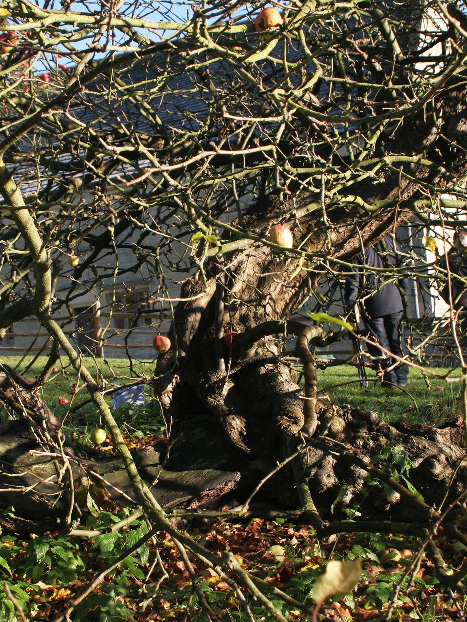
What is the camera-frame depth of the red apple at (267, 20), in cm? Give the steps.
Edges: (254, 20), (283, 20)
Actual size across the line of sight: about 11.7 cm
Size in pixels = 283 - 254 = 29 px
Focal length: about 620 px
Depth = focal length * actual size / size in pixels = 620 * 11.7 / 29 = 250.1 cm
